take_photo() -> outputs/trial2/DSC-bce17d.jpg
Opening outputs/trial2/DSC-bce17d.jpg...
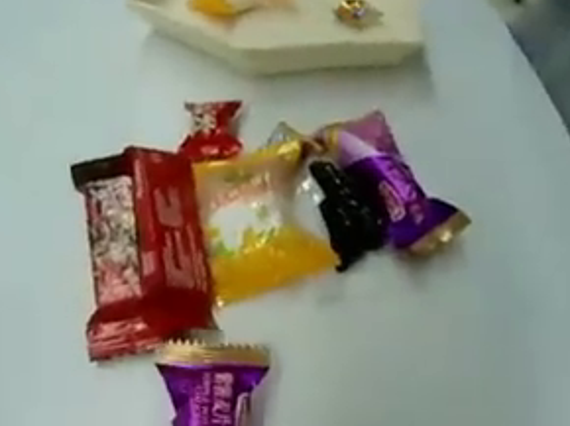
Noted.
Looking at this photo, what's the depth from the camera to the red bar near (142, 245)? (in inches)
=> about 5.9 inches
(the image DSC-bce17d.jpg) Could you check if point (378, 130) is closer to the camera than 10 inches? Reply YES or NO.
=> YES
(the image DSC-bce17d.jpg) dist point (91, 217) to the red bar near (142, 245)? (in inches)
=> about 1.4 inches
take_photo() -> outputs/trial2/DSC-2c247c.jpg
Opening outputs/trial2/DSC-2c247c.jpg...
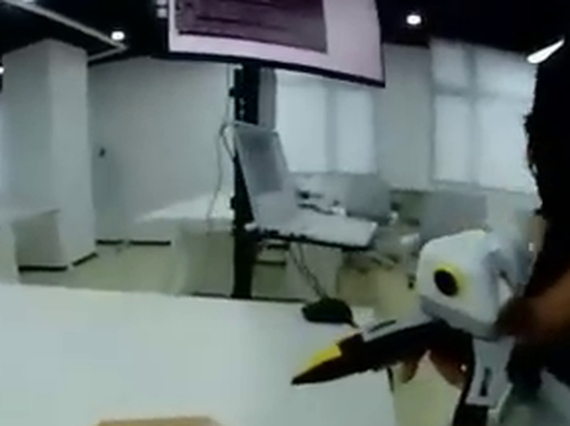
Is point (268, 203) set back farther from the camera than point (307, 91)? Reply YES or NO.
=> NO
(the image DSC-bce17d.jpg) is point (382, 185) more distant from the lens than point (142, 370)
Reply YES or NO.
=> YES
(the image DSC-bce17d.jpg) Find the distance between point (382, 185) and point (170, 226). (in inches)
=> about 3.7 inches
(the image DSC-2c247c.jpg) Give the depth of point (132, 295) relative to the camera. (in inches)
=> about 34.9 inches
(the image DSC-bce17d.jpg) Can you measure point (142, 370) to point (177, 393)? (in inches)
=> about 0.9 inches
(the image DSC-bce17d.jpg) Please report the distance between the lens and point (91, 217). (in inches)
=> about 6.6 inches
